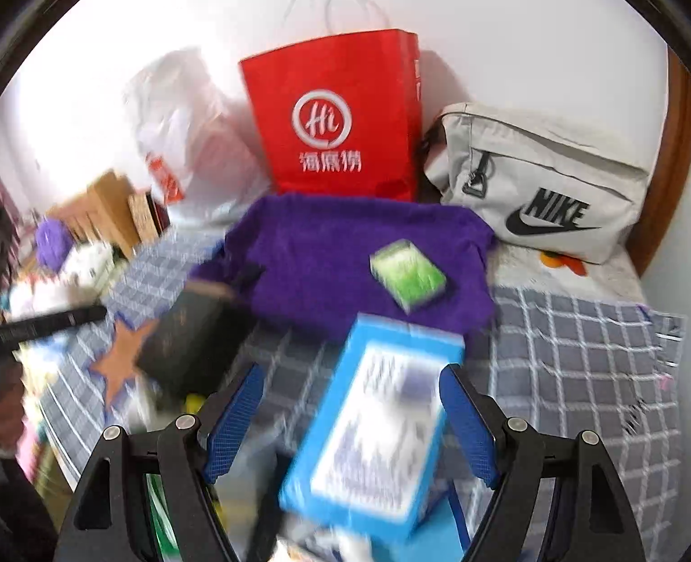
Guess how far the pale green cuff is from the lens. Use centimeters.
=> Pale green cuff not visible.
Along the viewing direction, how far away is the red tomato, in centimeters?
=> Not in view.
